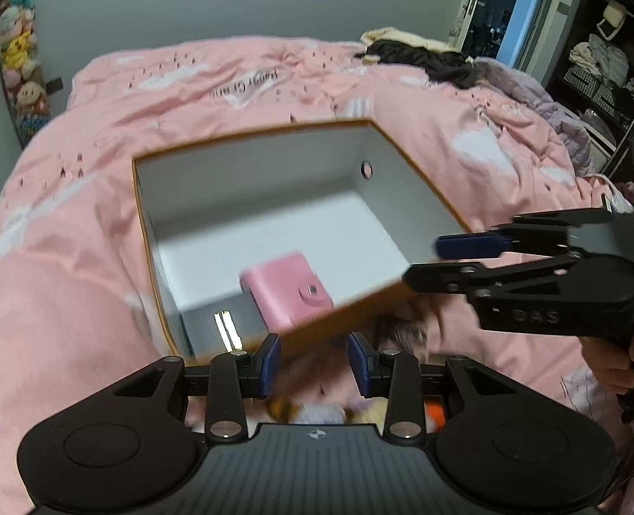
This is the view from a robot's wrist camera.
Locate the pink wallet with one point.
(288, 287)
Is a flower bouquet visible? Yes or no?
No.
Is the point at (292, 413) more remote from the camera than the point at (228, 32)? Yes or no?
No.
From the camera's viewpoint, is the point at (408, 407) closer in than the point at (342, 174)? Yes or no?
Yes.
